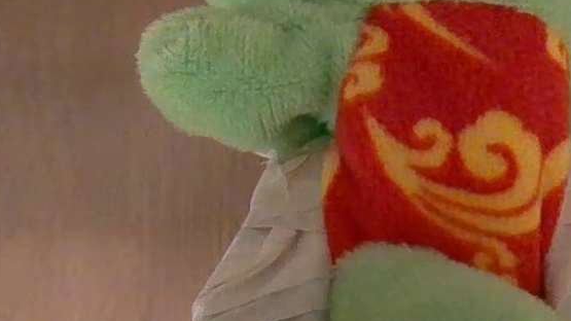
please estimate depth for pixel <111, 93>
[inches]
About 20.2 inches.
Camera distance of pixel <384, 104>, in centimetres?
About 8.1 centimetres.
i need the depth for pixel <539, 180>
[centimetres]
About 8.0 centimetres.
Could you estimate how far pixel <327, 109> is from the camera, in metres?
About 0.091 metres.
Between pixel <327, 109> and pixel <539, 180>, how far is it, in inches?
About 1.2 inches.
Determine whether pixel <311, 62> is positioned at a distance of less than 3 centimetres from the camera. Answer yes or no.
No.
